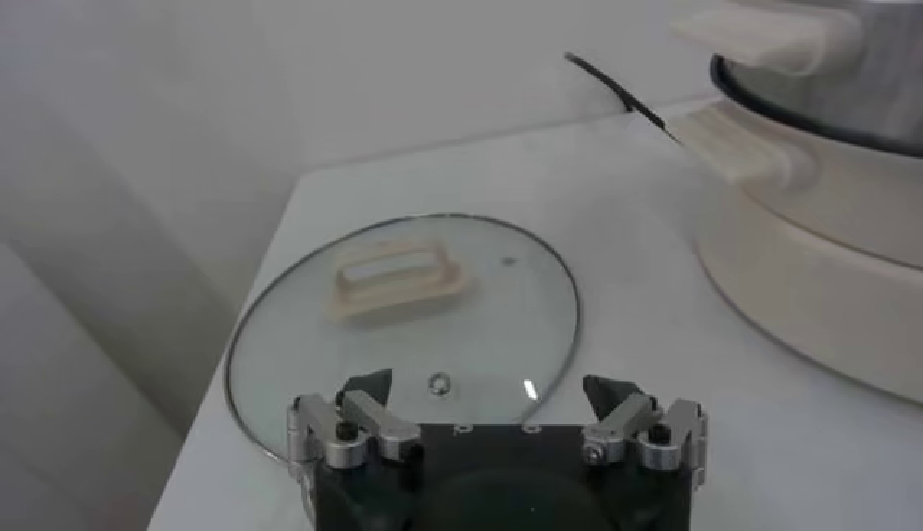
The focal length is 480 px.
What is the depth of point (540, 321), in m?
0.358
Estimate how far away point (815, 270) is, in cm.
26.6
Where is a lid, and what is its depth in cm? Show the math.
Position in the image: (437, 297)
Opposite edges: (228, 357), (579, 301)
Size in the image = sqrt((579 - 228)^2 + (357 - 301)^2) = 355 px
True size ≈ 27.8 cm
Depth = focal length * true size / size in the image = 480 * 27.8 / 355 = 37.6 cm
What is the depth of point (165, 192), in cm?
63.2
